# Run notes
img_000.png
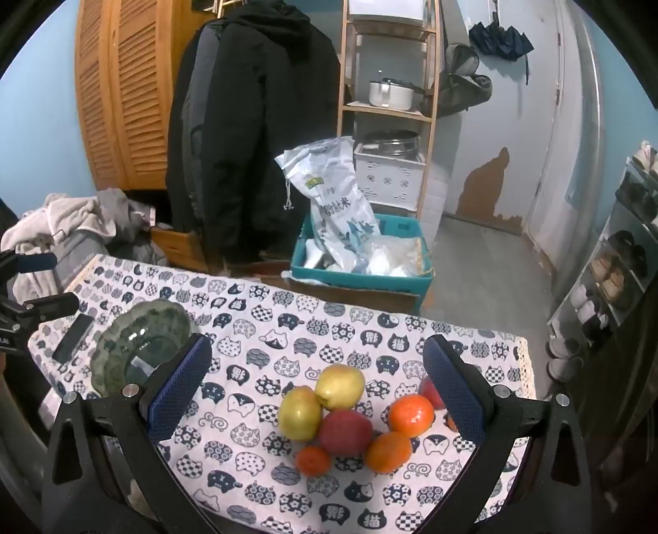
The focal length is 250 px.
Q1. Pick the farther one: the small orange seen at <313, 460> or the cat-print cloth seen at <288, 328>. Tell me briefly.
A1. It would be the cat-print cloth.

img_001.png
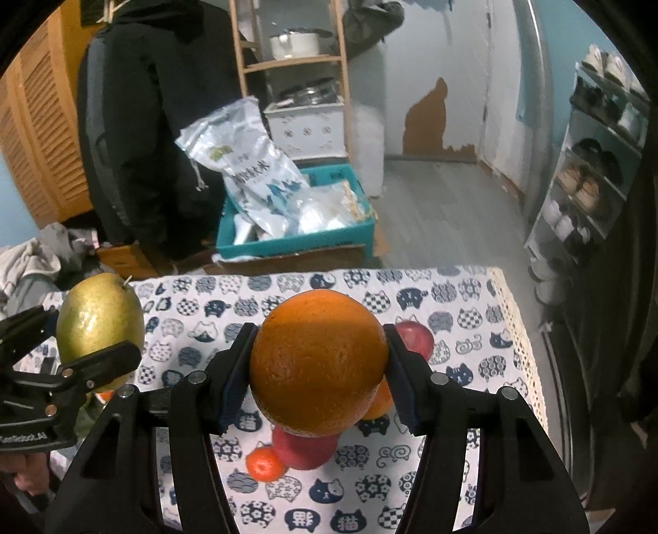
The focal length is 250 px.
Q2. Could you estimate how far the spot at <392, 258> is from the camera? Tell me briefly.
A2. Approximately 92.8 cm.

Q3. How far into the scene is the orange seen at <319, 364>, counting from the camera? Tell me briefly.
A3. It's roughly 7.5 cm from the lens.

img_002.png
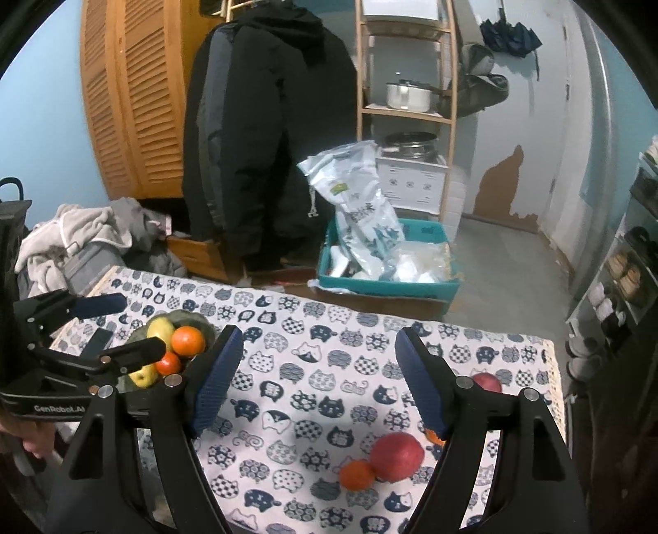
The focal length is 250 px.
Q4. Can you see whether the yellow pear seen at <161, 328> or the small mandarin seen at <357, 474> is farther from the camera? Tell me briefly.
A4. The yellow pear is farther.

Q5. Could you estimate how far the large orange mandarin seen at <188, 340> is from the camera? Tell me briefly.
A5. 38.7 cm, roughly.

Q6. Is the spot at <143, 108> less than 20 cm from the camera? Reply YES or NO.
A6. NO

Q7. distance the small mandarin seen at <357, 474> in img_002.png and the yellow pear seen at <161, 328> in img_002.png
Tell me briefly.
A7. My estimate is 40.4 cm.

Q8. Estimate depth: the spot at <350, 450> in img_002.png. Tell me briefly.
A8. That's 29.0 cm.

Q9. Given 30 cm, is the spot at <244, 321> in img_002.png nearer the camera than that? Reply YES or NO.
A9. NO

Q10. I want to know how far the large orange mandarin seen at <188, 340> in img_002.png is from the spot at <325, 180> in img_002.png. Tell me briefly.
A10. Best guess: 44.4 cm.

